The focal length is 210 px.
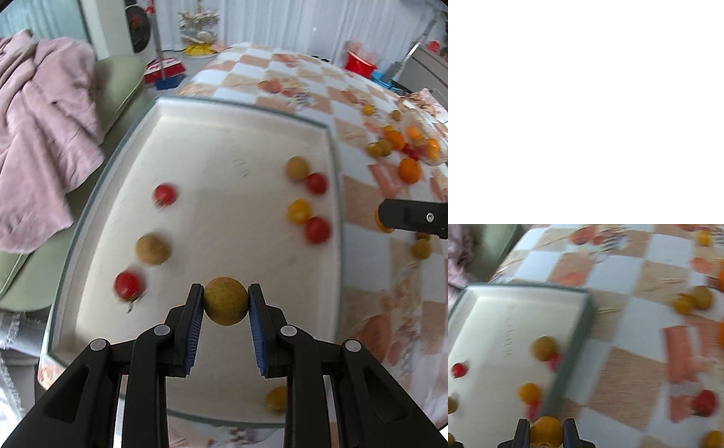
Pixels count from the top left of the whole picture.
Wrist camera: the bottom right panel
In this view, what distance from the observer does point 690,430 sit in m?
0.149

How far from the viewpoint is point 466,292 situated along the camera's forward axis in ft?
0.921

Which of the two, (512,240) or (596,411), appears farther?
(512,240)

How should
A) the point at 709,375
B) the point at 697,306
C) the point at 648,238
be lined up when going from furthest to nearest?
the point at 648,238 > the point at 697,306 > the point at 709,375

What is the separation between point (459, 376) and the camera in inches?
9.17

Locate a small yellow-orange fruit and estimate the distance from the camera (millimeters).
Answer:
[546,433], 104 millimeters

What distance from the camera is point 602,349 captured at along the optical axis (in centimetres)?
21.0

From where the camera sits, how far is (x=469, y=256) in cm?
60.7

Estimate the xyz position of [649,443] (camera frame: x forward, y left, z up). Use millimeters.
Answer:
(154, -59, -88)

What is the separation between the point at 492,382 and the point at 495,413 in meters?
0.039

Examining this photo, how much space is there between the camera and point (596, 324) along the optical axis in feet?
0.743

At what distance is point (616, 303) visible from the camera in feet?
0.762

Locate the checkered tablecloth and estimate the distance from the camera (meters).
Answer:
(617,280), 0.248 meters

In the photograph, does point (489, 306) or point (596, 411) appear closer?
point (596, 411)

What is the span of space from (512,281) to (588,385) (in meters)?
0.211

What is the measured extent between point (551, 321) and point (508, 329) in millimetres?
61

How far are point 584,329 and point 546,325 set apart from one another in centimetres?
5.2

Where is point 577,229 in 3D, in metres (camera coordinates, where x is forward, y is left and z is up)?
(0.329, 0.006, 0.190)

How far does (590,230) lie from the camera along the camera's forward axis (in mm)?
317
